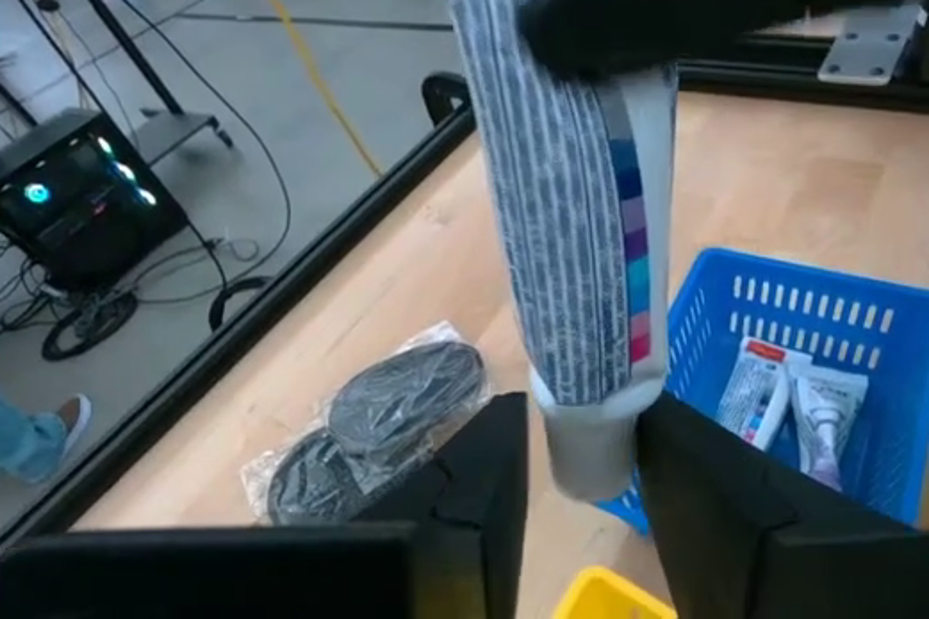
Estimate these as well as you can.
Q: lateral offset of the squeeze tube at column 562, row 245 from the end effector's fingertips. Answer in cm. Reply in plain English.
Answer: Around 0.5 cm left.
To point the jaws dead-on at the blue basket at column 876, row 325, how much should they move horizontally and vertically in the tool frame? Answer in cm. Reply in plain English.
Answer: Move 16.3 cm right and 5.1 cm down.
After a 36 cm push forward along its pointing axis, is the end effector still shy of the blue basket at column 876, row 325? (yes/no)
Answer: no
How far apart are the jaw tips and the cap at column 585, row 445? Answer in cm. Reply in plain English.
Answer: About 1.6 cm from the cap at column 585, row 445.
